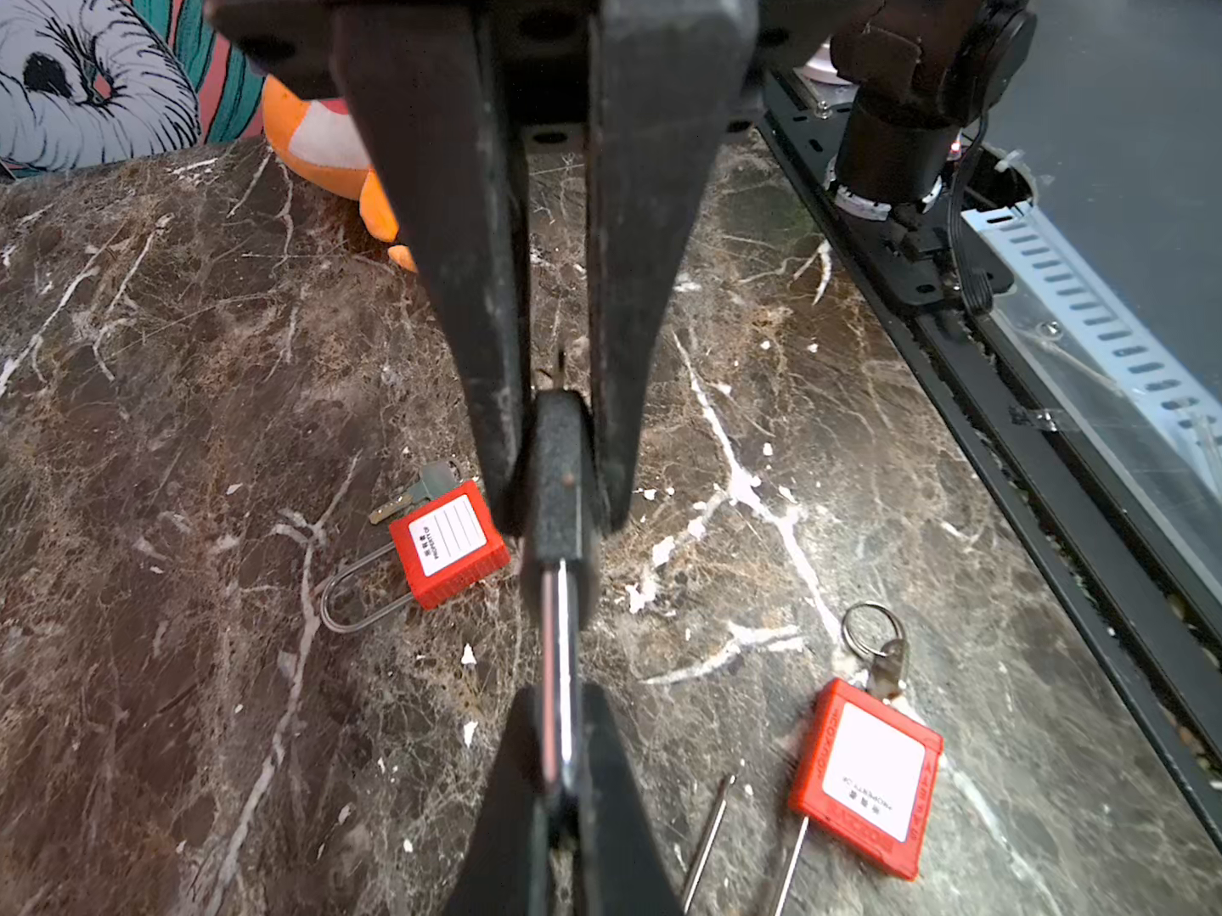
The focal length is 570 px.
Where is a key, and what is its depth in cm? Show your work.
Position in the image: (440, 479)
Endpoints: (369, 514), (456, 468)
Size in the image = √((456 - 369)² + (514 - 468)²) = 98 px
Actual size ≈ 5.0 cm
Depth = focal length · actual size / size in the image = 570 · 5.0 / 98 = 29.1 cm
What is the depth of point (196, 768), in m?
0.240
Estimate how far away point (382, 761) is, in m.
0.235
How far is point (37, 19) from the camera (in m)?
0.503
